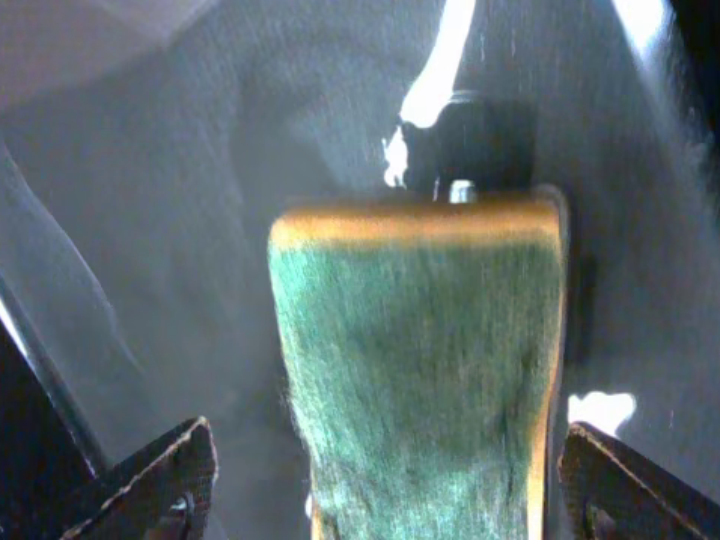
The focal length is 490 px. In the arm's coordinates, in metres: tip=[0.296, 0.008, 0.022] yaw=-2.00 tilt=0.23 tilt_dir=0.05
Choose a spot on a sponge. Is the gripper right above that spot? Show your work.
Sponge: pixel (421, 345)
Spot straight below the gripper: (386, 435)
Gap right in the image ≈ 0.006 m
Gap up in the image ≈ 0.019 m
Image right, in the arm's axes = (cos(yaw), sin(yaw)) = (cos(-2.00), sin(-2.00)) = (-0.416, -0.909)
Image up, in the arm's axes = (-sin(yaw), cos(yaw)) = (0.909, -0.416)
Move = gap right × image right + gap up × image up = 0.006 × (-0.416, -0.909) + 0.019 × (0.909, -0.416) = (0.015, -0.013) m
Target = tip + move = (0.296, 0.008) + (0.015, -0.013) = (0.311, -0.005) m
Length of the move = √(0.015² + (-0.013)²) = 0.01985 m
Lined up (within 0.02 m)? 0.01985 < 0.02, so yes
